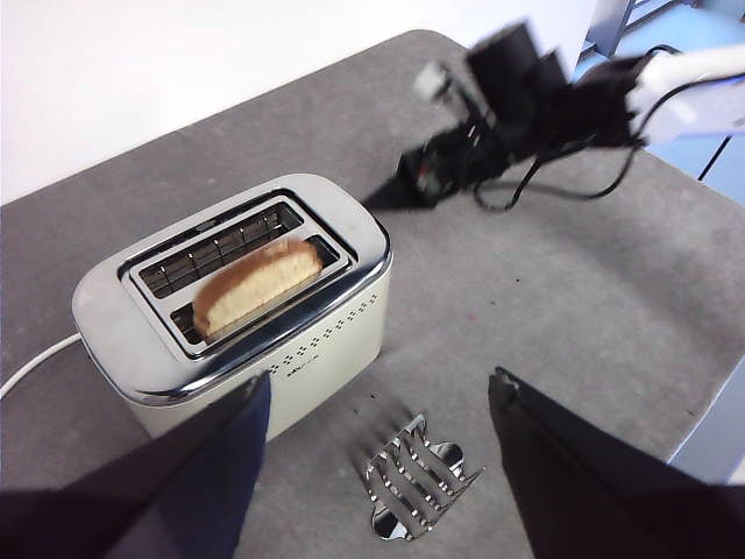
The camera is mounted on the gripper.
Input: Distance from the jaw tips to the bread near 256,283 along the approach axis, in centimetres? Leave out the unit.
Output: 25.2
Input: Tell me which way, left or right, the TCP should go for the toaster near 314,339.
Output: left
Input: How far to go forward till I'm level with the toaster near 314,339, in centimetres? Leave out the unit.
Output: 27.4
Input: Left or right of the claw is the bread near 256,283?
Output: left
